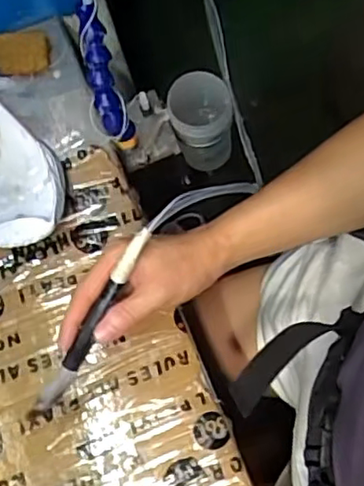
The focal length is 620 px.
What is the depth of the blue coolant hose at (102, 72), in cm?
57.8
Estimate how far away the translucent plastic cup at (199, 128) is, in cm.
74.3
